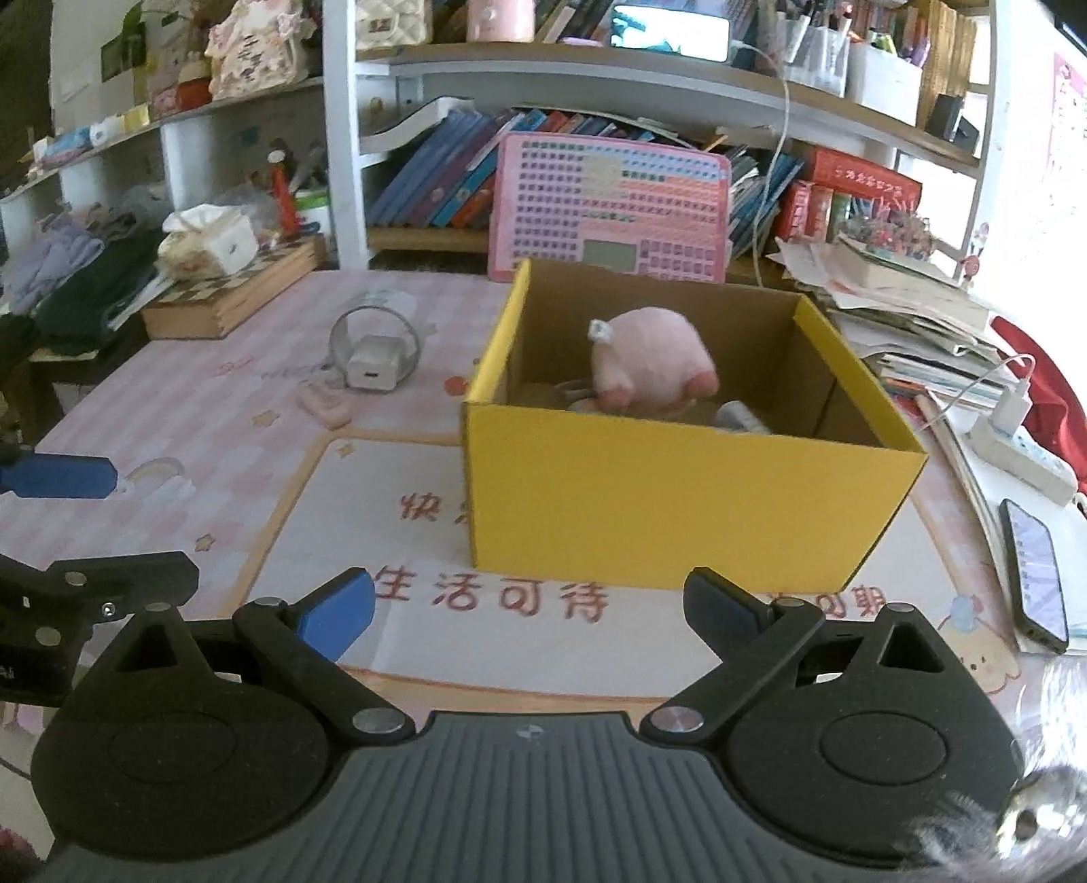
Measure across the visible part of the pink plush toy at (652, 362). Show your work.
Actual span ≈ 8.2 cm
Opposite edges: (592, 369), (710, 357)
Apparent span = √((710 − 592)² + (369 − 357)²) = 119 px
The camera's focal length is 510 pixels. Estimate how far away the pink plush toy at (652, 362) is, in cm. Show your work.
Depth = focal length × actual span / apparent span = 510 × 8.2 / 119 = 35.1 cm
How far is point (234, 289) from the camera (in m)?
0.525
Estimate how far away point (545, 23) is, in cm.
51.5
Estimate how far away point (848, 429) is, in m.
0.287
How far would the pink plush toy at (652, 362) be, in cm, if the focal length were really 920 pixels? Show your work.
Depth = focal length × actual span / apparent span = 920 × 8.2 / 119 = 63.4 cm
